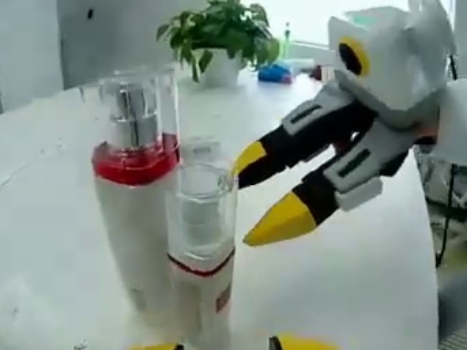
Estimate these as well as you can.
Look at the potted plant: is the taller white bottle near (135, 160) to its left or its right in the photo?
left

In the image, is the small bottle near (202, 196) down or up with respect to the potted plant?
down

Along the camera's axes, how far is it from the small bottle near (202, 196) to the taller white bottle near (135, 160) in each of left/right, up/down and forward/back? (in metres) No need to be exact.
left: 0.03, up: 0.02, forward: 0.01

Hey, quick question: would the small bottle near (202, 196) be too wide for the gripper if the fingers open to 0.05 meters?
No

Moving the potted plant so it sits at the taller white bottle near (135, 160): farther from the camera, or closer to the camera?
closer

